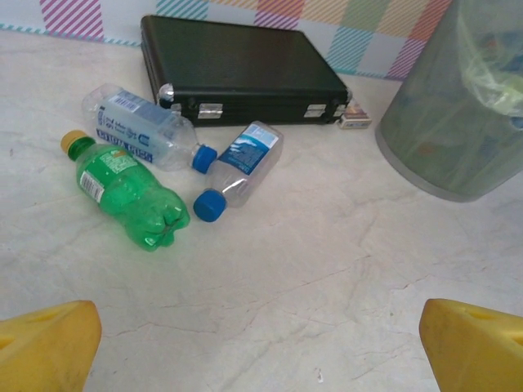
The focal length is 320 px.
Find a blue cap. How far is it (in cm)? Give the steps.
Location: (210, 206)
Edges: (198, 217), (221, 194)
Apparent span = √((221 − 198)² + (217 − 194)²) = 33 px
True span ≈ 3.4 cm
Distance = focal length × true span ÷ apparent span = 320 × 3.4 ÷ 33 = 33.0 cm
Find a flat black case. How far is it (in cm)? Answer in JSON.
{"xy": [244, 73], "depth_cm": 45.8}
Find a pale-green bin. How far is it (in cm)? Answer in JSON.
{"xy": [454, 115], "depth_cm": 41.0}
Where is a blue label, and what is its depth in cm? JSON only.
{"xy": [147, 128], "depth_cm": 35.8}
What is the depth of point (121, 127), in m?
0.36
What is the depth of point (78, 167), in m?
0.32
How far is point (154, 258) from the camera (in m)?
0.32
